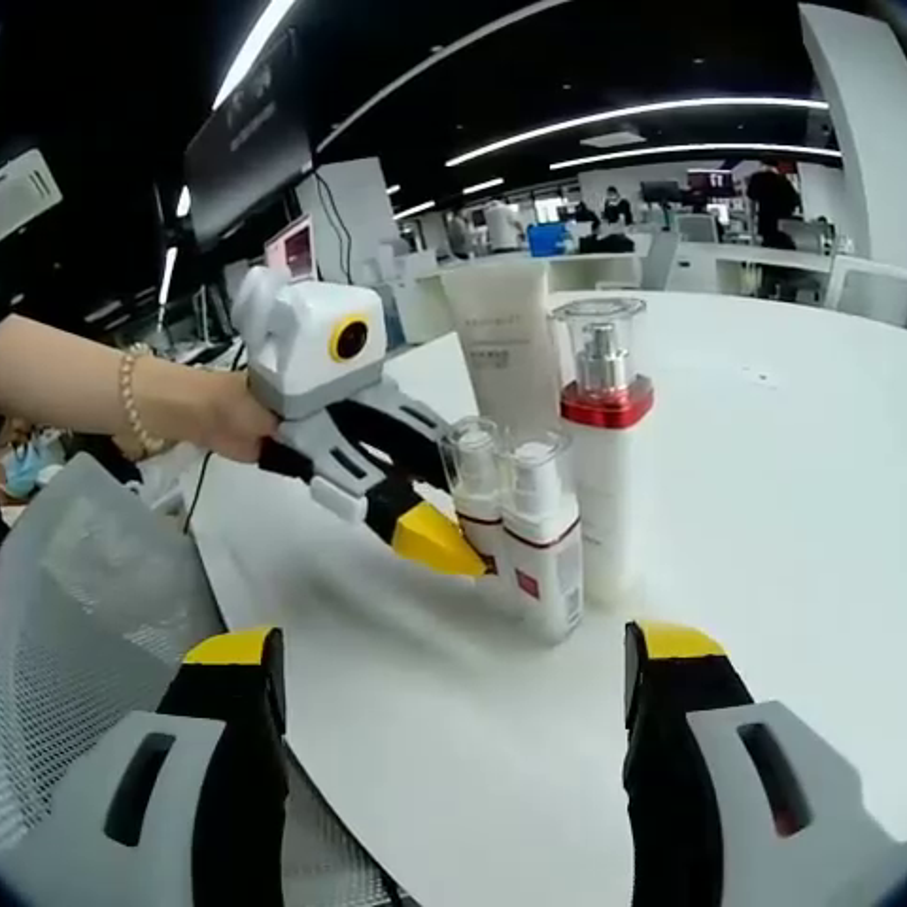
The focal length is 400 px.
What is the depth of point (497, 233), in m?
4.428
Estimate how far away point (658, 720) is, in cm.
5.6
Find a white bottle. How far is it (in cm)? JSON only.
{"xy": [541, 511], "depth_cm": 15.8}
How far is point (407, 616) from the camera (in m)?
0.247
